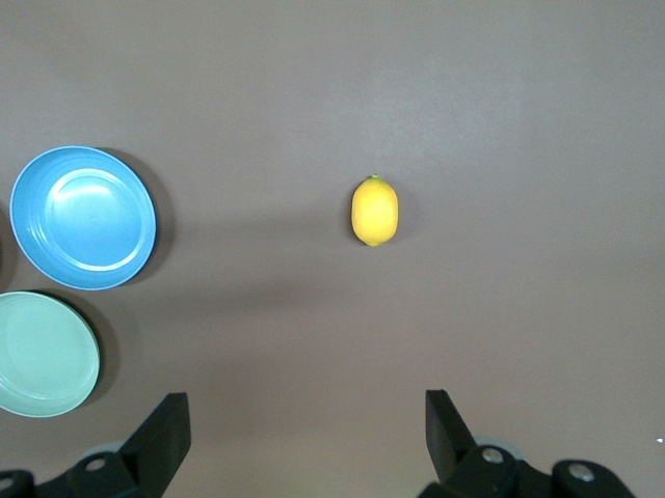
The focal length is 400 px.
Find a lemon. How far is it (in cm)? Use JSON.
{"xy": [376, 210], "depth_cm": 49.5}
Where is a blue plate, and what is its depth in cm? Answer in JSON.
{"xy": [82, 216], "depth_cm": 55.3}
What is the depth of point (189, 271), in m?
0.58
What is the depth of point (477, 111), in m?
0.52
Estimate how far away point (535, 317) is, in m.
0.58
